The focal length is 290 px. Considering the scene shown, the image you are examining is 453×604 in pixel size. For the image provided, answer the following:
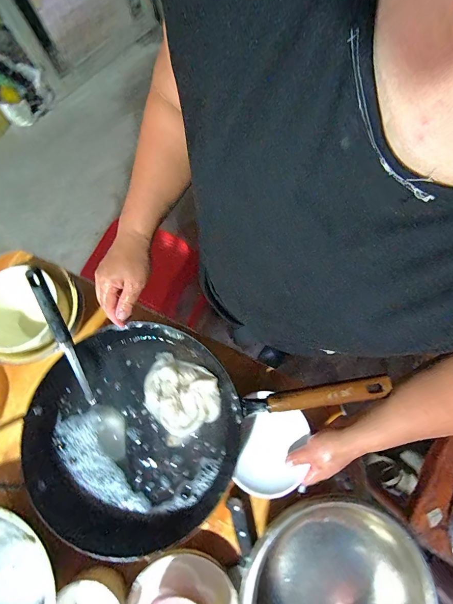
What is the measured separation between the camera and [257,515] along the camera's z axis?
50.5 centimetres

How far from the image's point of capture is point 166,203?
0.413m

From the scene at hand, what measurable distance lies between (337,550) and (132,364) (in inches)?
18.68

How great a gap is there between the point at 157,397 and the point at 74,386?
14.9cm

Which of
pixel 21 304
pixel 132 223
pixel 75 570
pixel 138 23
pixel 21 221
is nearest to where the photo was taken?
pixel 132 223

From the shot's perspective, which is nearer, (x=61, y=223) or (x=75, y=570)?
(x=75, y=570)

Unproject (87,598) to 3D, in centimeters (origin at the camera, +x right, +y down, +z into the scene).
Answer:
(-22.8, 48.7, 46.6)

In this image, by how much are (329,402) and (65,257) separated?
1.413 metres

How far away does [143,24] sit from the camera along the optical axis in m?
1.603

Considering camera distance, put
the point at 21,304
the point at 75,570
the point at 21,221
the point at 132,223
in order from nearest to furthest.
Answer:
the point at 132,223, the point at 75,570, the point at 21,304, the point at 21,221

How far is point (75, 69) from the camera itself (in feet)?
5.111

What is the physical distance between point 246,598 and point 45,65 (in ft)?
7.220

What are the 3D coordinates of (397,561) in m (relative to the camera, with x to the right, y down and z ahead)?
(0.267, 0.406, 0.447)

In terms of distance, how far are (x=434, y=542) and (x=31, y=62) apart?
261.2cm

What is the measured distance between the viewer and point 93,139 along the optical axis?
5.087ft

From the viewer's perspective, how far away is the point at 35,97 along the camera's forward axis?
1525 millimetres

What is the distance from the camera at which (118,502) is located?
0.469m

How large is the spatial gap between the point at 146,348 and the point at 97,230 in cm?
113.2

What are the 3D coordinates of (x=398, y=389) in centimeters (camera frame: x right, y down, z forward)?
(24.0, 12.2, 40.0)

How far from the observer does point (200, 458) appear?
0.485m

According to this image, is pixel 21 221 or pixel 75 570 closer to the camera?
pixel 75 570

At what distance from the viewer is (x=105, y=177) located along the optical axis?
149.3 cm

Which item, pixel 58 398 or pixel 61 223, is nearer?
pixel 58 398
